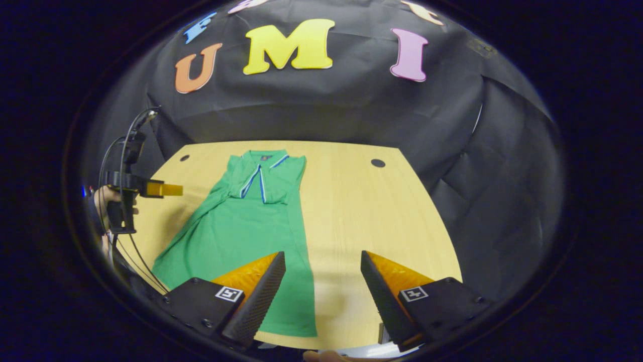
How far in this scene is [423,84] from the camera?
0.432 m

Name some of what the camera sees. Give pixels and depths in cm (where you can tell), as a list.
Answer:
- bare table [362,211]: 37.5 cm
- shirt [241,231]: 30.2 cm
- cable [121,168]

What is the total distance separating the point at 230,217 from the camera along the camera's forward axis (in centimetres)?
32.5

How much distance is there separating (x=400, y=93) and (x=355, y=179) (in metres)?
0.441

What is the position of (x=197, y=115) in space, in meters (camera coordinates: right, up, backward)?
(-0.596, 0.378, -0.525)

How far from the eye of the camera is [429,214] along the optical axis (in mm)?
364

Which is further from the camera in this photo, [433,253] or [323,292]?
[433,253]

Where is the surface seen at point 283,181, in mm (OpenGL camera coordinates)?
(-109, 13, -443)

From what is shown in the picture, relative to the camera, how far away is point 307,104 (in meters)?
0.546

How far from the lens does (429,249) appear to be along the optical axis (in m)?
0.281

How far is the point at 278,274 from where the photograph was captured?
0.118 metres

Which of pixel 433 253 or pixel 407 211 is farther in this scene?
pixel 407 211

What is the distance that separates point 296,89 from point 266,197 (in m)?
0.458

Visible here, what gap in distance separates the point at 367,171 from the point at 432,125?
0.435 metres

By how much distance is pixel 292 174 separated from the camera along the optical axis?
0.475 metres

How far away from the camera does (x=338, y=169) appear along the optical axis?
51.3cm

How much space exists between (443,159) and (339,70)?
2.292ft

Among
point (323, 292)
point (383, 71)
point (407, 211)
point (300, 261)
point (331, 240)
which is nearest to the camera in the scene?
point (323, 292)
